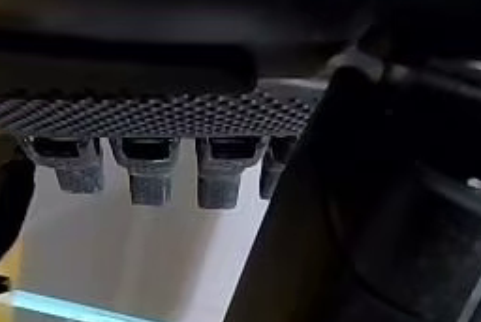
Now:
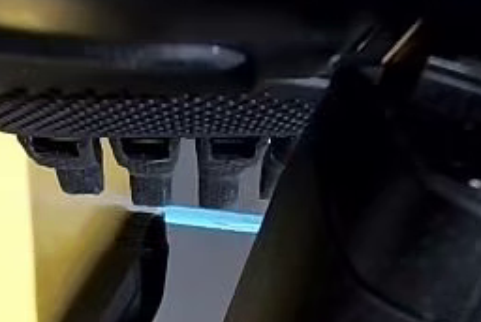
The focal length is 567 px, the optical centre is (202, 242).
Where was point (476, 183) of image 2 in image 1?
on the gripper
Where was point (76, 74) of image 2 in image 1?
on the gripper
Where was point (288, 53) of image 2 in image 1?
on the gripper
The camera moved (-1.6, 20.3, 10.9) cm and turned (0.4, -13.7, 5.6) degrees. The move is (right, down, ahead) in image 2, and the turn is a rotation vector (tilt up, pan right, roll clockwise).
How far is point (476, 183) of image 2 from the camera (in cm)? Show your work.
In image 1: it moves with the camera, so can't triangulate
Depth: about 5.4 cm
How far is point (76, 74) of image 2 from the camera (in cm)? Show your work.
In image 1: it moves with the camera, so can't triangulate
Depth: about 6.4 cm
